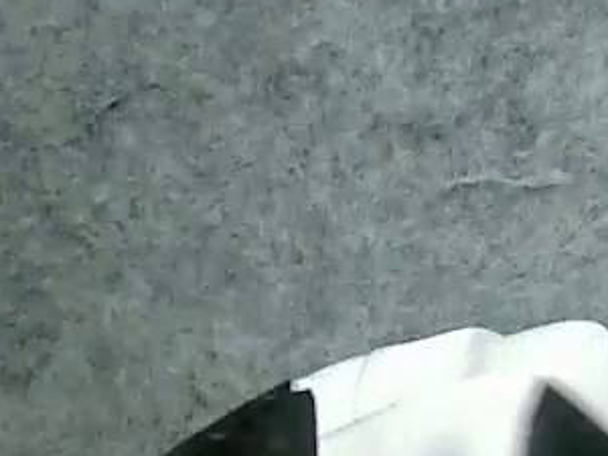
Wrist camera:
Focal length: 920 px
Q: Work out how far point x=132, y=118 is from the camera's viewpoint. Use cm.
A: 17.6 centimetres
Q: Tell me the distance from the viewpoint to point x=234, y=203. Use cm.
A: 17.9 centimetres
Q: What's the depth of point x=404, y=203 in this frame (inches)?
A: 7.1 inches
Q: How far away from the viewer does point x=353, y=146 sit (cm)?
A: 17.8 centimetres
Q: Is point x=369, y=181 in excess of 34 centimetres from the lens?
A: No
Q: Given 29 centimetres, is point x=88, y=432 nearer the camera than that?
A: Yes
